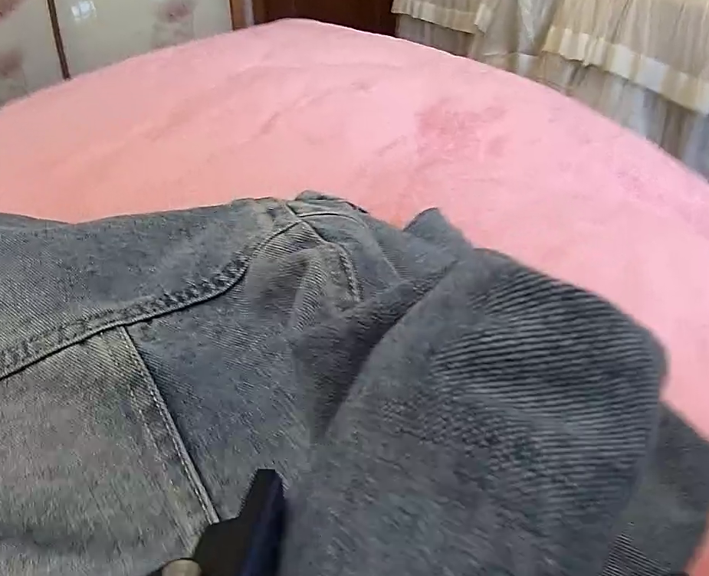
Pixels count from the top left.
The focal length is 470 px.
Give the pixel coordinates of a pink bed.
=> column 429, row 155
